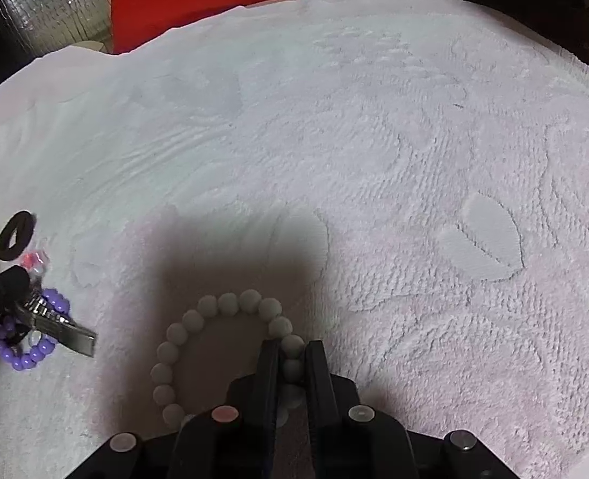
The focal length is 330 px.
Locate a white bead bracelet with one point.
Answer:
(223, 304)

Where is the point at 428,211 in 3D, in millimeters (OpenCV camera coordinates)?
(66, -15, 154)

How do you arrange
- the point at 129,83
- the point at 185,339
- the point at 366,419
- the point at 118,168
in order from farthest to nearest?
the point at 129,83 > the point at 118,168 > the point at 185,339 > the point at 366,419

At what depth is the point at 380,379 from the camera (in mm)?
115

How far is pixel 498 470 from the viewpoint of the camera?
4.7 cm

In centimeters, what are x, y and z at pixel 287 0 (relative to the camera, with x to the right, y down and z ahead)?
(-0.8, -36.3, 40.5)

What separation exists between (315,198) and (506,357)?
11.8cm

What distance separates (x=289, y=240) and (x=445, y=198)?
3.25 inches

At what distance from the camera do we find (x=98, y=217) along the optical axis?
18.9 cm

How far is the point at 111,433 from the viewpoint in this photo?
0.376ft

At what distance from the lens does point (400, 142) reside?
18.2 centimetres

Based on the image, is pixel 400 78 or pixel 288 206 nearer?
pixel 288 206

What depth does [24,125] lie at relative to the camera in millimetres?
362

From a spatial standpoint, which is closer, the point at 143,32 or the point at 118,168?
the point at 118,168

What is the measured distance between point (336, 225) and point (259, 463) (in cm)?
11.5

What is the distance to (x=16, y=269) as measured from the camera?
15.5 cm

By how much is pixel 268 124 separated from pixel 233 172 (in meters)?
0.046

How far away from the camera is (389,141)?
183mm
